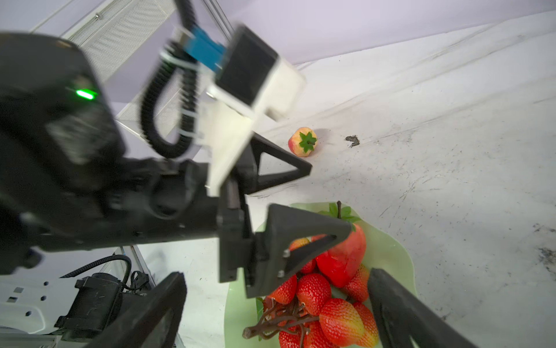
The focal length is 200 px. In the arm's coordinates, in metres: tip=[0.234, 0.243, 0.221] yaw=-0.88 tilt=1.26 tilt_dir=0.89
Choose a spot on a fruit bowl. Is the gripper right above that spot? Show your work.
Fruit bowl: pixel (387, 255)
Where the gripper would land: (346, 314)
Gap right in the picture ≈ 0.048 m
Gap up in the picture ≈ 0.047 m
Picture right, in the arm's axes = (cos(yaw), sin(yaw)) = (cos(-0.88), sin(-0.88)) = (0.637, -0.771)
Picture up, in the arm's axes = (-sin(yaw), cos(yaw)) = (0.771, 0.637)
Move = gap right × picture right + gap up × picture up = 0.048 × (0.637, -0.771) + 0.047 × (0.771, 0.637) = (0.067, -0.007) m
Goal = tip + move = (0.234, 0.243) + (0.067, -0.007) = (0.301, 0.236) m
Length of the move = √(0.067² + (-0.007)²) = 0.067 m
Lined up (within 0.02 m)? 0.067 ≥ 0.02, so no
